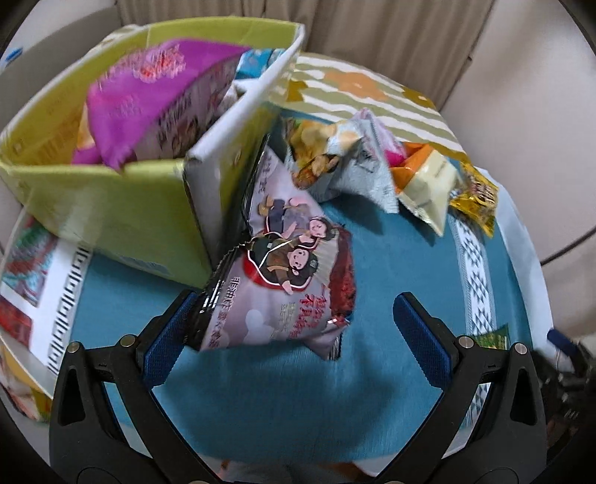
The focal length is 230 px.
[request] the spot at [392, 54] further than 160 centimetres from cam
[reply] no
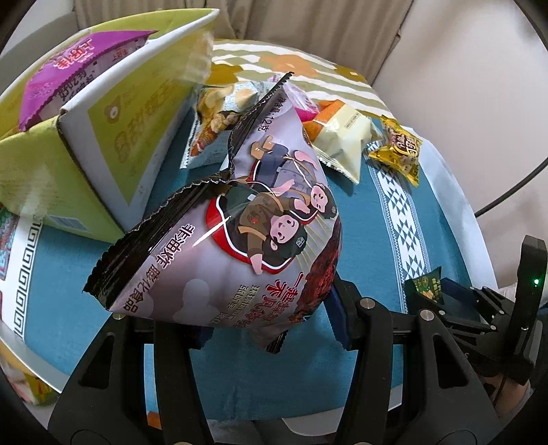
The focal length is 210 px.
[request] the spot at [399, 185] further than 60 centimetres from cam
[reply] no
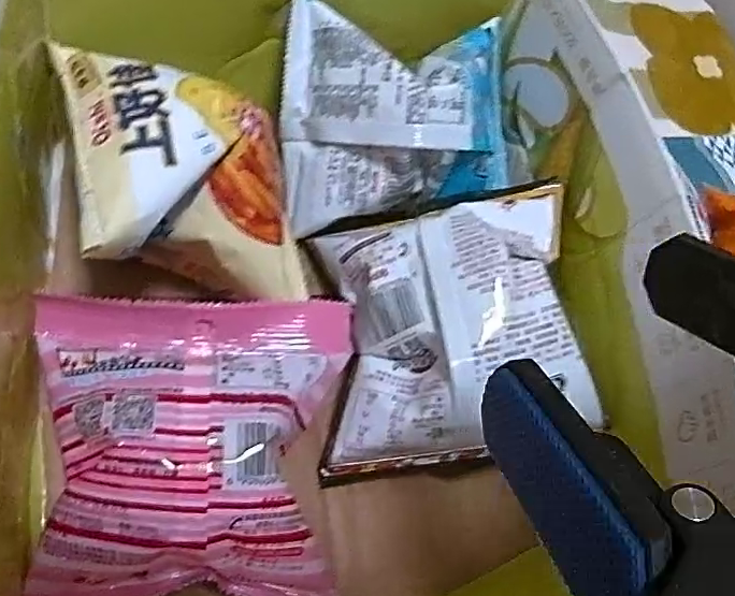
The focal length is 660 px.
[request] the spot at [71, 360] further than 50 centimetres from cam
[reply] no
